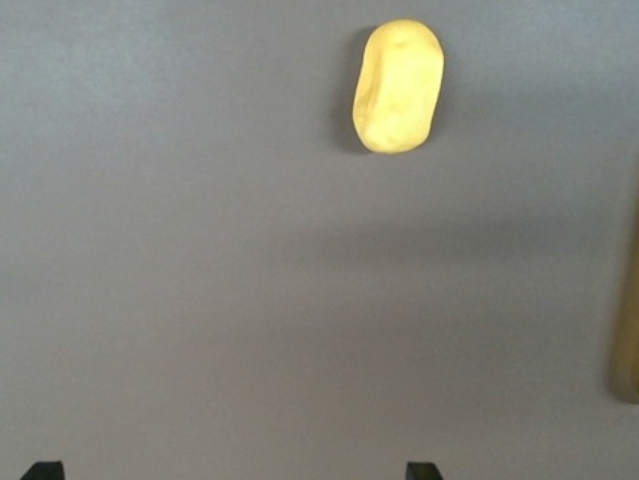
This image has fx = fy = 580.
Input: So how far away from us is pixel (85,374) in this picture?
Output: 48.7 centimeters.
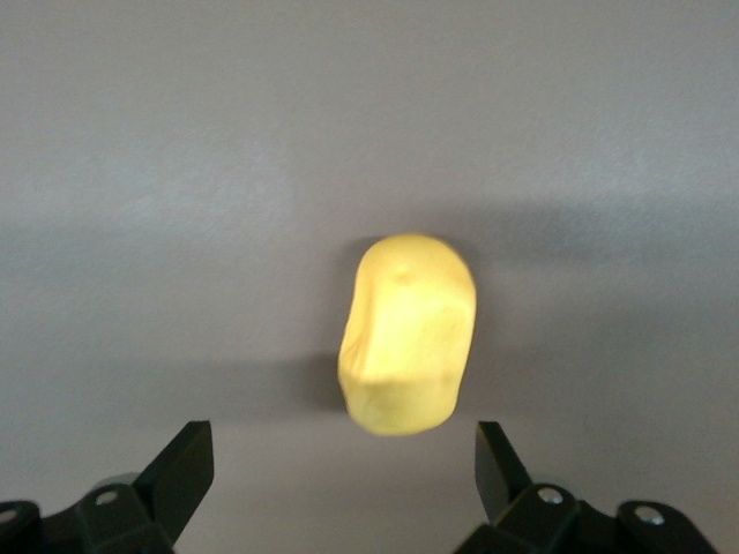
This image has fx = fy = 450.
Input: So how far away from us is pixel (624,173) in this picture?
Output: 20.8 centimeters.
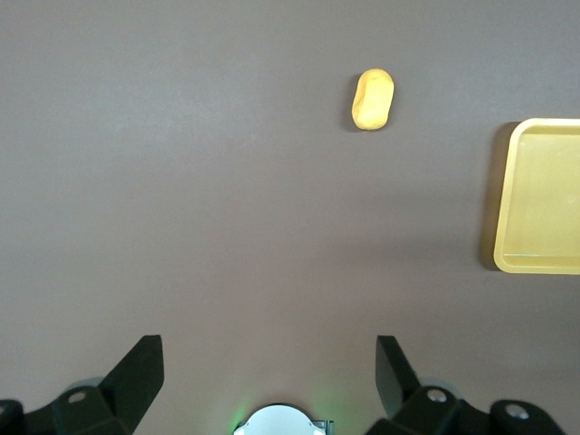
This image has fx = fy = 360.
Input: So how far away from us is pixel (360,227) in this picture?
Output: 63.2 centimeters.
